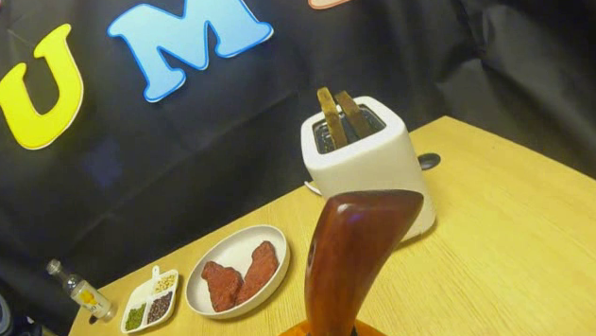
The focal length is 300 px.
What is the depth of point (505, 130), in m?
0.732
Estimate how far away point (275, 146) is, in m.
0.758
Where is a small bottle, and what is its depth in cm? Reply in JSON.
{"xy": [86, 295], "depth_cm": 45.6}
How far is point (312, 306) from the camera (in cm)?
9.8
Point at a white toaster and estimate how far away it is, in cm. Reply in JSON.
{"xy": [371, 166], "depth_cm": 31.7}
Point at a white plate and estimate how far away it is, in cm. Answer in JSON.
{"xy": [229, 253], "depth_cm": 52.4}
